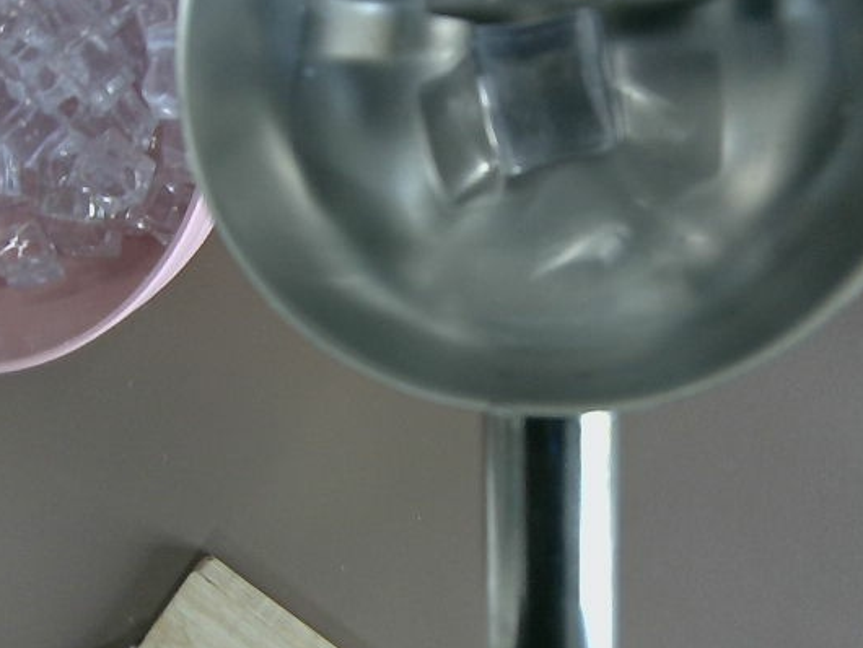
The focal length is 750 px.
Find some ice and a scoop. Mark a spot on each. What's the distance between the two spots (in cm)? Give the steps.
Ice: at (543, 74), depth ≈ 11.0 cm
Scoop: at (560, 163), depth ≈ 11.3 cm
Offset in the image plane ≈ 1.3 cm
Depth offset = 11.3 - 11.0 = 0.3 cm
Straight-line distance = √(offset in the image plane² + depth offset²) = √(1.3² + 0.3²) = 1.3 cm
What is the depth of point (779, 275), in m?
0.112
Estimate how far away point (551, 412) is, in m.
0.085
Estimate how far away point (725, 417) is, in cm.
33.2
